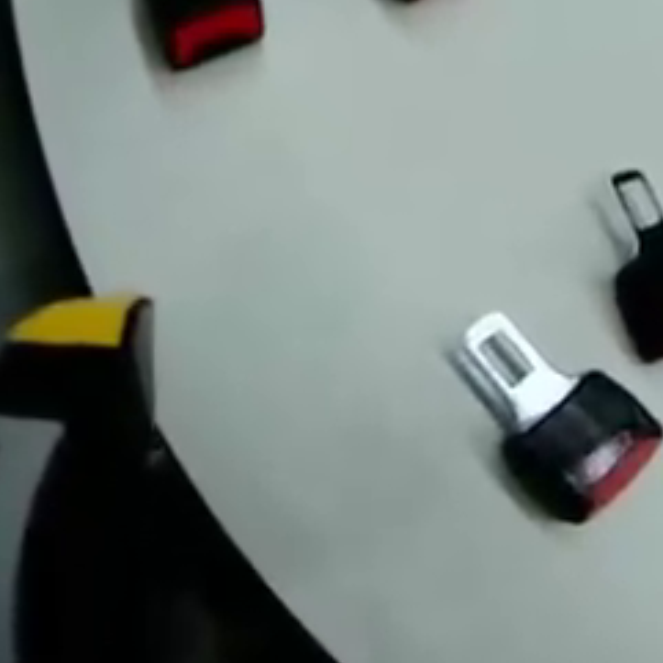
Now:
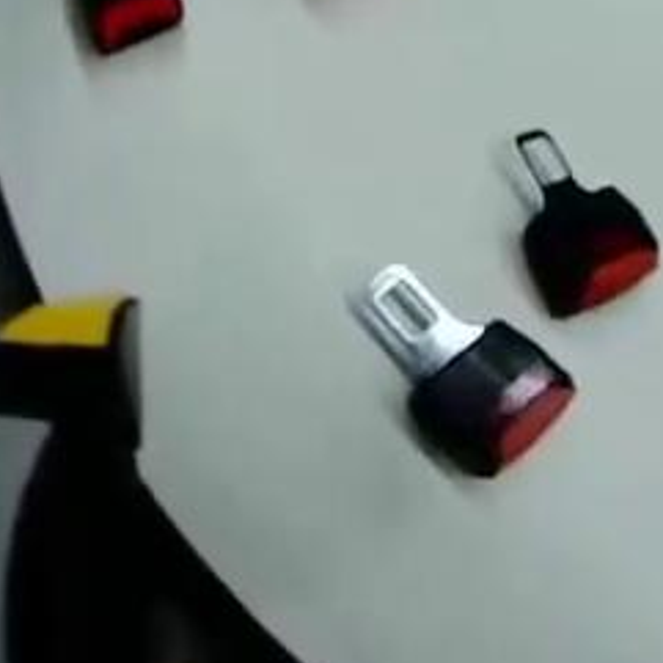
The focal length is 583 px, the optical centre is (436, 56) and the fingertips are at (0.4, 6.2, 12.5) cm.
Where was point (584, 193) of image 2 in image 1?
out of view
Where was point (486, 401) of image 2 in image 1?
[581, 450]
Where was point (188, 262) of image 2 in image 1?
[270, 299]
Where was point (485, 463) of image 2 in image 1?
[575, 509]
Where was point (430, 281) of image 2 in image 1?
[527, 330]
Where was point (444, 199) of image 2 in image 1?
[534, 240]
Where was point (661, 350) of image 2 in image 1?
out of view
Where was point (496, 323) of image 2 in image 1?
[593, 373]
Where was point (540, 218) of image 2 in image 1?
[634, 263]
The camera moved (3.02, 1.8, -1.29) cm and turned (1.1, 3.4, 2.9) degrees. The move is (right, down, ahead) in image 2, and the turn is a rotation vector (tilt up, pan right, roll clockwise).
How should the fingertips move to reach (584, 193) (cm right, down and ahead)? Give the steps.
Same point in image 1: out of view, so can't triangulate
Depth by eye: about 24.7 cm
Right of the camera: about 6.5 cm
Down from the camera: about 6.1 cm
Offset = (right, down, depth) - fingertips = (6.5, 6.1, 24.7) - (0.4, 6.2, 12.5) = (6.1, -0.1, 12.2) cm
If I closed now, would that point be between the fingertips? no
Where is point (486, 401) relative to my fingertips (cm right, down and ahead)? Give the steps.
Same point in image 1: (581, 450)
Lens distortion: too large to triangulate
Depth by eye: about 17.6 cm
Right of the camera: about 1.7 cm
Down from the camera: about 11.9 cm
Offset = (right, down, depth) - fingertips = (1.7, 11.9, 17.6) - (0.4, 6.2, 12.5) = (1.3, 5.7, 5.1) cm
If I closed now, would that point be between the fingertips? no
